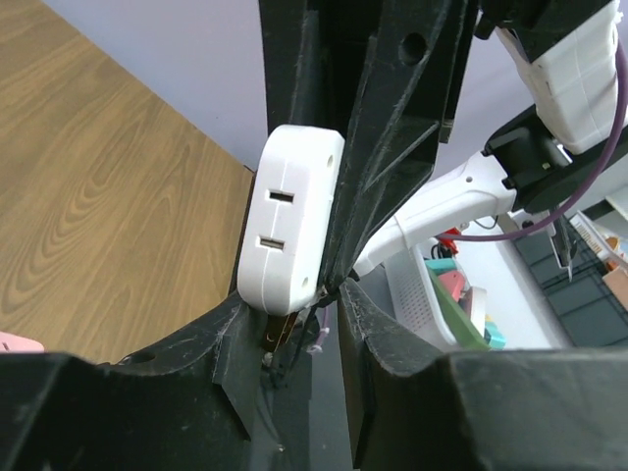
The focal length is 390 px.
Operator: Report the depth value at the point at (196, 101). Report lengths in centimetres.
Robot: About 64.6 centimetres.
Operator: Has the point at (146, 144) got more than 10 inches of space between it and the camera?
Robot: Yes.
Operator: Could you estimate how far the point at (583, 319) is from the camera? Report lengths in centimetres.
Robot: About 198.9 centimetres.
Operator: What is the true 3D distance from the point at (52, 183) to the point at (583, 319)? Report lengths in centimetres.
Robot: About 236.0 centimetres.
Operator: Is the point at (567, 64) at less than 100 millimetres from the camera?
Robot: No.
